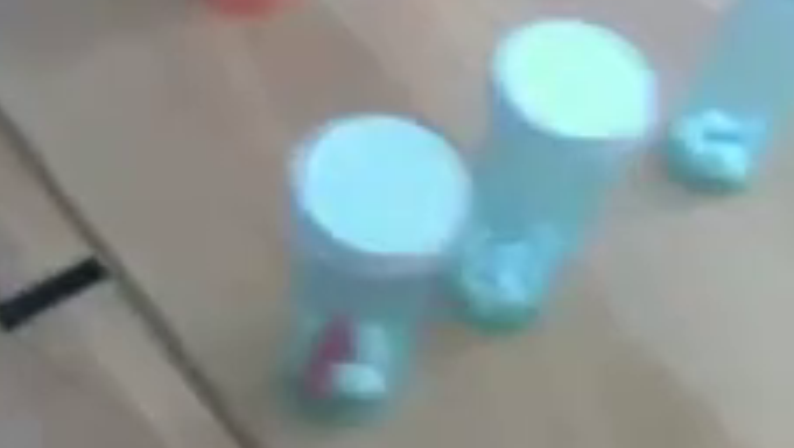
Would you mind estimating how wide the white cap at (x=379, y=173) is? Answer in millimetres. Approx. 26 mm.
